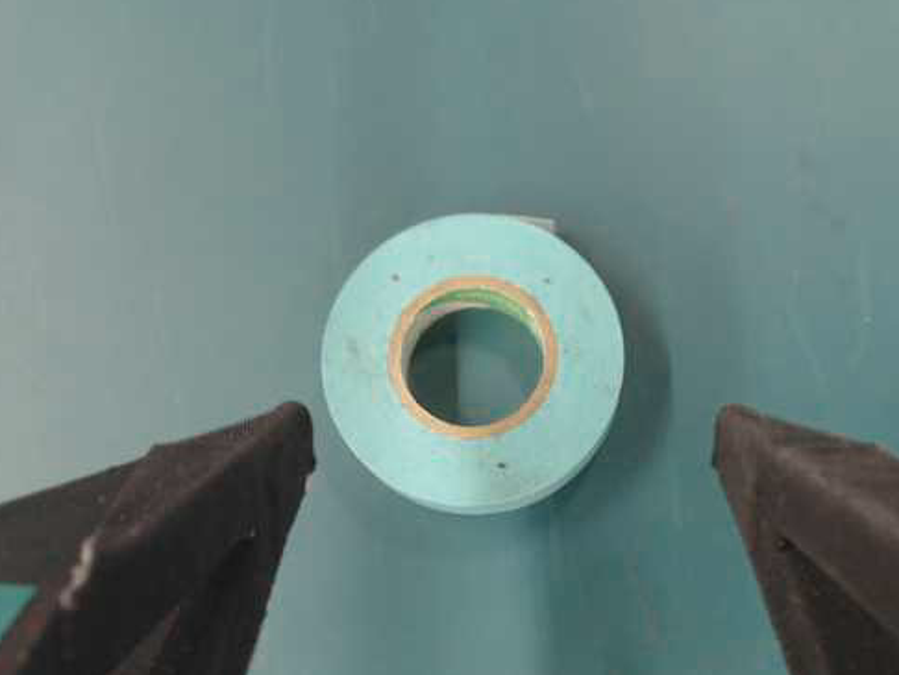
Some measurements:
Query: Can the hand, opened 0.04 meters, get around the tape near (472, 261)?
Result: No
Query: Guess how far the tape near (472, 261) is from the lens. Report lengths in m.
Result: 0.215 meters
